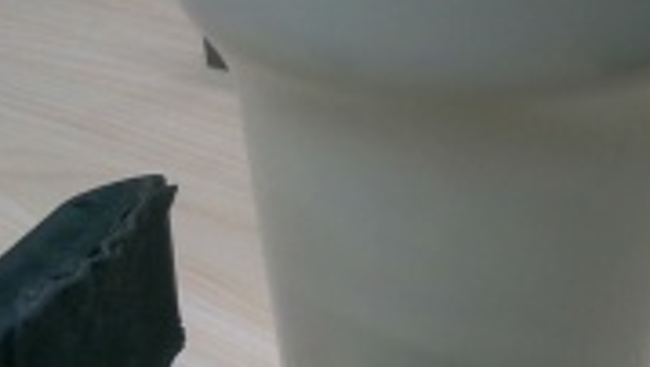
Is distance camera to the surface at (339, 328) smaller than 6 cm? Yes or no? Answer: No.
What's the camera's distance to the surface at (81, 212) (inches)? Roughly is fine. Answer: I'd estimate 4 in.
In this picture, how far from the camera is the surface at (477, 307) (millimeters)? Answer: 117 mm or so.
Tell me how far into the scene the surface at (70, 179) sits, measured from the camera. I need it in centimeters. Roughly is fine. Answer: 38 cm.
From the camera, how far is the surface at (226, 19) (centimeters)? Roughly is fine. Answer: Roughly 10 cm from the viewpoint.
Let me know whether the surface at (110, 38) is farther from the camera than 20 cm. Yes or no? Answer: Yes.
